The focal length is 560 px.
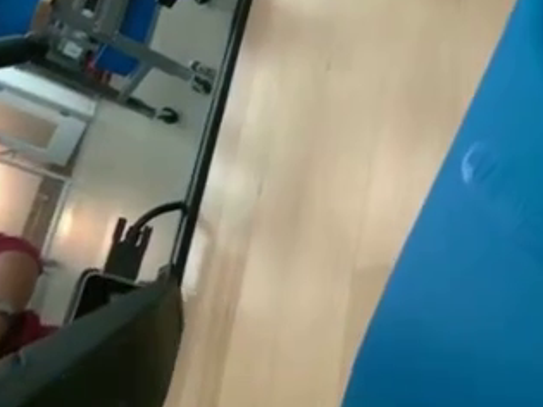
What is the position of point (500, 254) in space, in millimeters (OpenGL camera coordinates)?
(27, -6, -62)

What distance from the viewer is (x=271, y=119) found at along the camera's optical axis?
33.2 centimetres

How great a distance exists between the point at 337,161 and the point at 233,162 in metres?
0.126

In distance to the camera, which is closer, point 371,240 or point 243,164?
point 371,240

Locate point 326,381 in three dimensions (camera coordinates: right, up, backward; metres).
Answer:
(0.021, -0.065, -0.201)

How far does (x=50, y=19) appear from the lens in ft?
10.012

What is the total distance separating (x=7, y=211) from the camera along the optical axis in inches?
172.88

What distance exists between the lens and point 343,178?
23.8 cm

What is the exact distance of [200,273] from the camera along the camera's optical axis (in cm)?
34.6

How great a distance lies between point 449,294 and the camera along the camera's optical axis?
0.222 ft

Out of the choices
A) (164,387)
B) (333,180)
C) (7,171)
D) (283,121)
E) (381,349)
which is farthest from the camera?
(7,171)

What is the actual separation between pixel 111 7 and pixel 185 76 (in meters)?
0.536

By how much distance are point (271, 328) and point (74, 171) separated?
4855 mm

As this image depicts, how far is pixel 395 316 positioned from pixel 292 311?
165 millimetres

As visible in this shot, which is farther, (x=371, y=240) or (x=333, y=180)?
(x=333, y=180)

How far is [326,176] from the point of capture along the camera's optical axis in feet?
0.825

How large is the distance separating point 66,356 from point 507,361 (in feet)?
0.176

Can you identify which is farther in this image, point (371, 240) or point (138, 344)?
point (371, 240)

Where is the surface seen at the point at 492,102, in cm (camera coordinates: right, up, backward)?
(2.9, 1.3, -6.9)

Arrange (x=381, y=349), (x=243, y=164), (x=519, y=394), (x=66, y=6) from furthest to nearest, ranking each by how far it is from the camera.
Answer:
(x=66, y=6) > (x=243, y=164) > (x=381, y=349) > (x=519, y=394)

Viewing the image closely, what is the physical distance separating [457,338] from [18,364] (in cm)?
5.4

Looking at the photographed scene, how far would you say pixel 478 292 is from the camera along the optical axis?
2.51 inches

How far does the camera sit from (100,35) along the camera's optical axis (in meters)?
3.204
